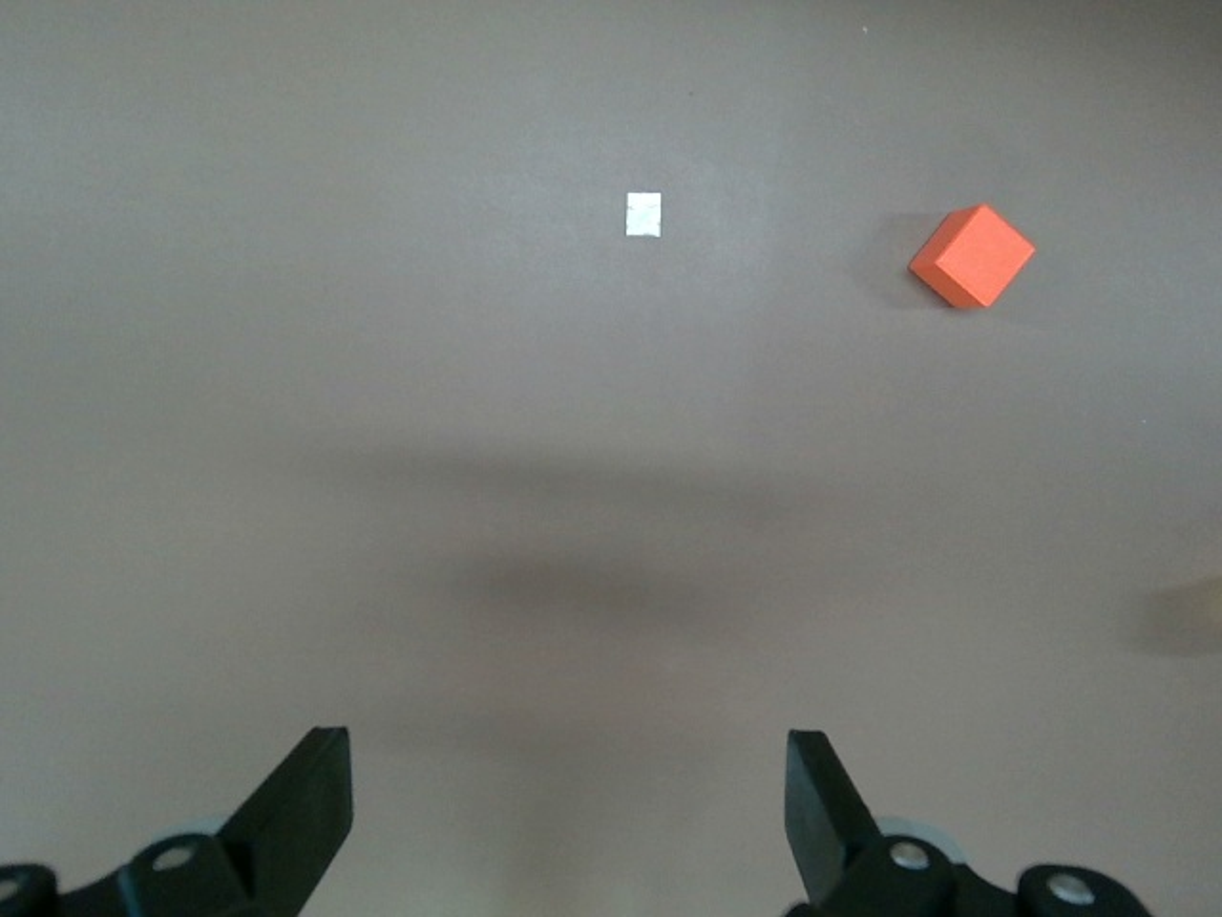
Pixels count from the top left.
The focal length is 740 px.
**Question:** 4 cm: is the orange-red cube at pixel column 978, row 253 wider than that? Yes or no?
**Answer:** Yes

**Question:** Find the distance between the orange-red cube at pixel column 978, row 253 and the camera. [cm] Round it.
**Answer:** 49 cm

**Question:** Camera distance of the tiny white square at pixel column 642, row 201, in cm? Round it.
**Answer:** 52 cm

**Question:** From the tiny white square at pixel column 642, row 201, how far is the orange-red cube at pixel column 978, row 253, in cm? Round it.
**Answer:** 23 cm

